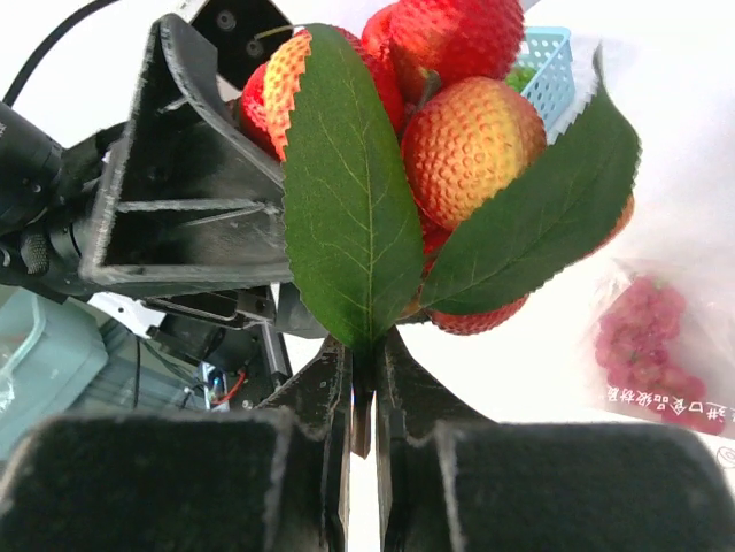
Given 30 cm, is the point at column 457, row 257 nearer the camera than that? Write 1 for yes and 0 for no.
1
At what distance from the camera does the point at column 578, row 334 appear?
about 40.8 cm
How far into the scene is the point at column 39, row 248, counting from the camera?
about 22.0 cm
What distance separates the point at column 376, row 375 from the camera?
about 11.2 cm
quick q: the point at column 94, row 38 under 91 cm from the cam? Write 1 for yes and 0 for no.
1
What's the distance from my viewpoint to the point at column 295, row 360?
about 58.3 cm
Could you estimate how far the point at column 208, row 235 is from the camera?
about 14.1 cm
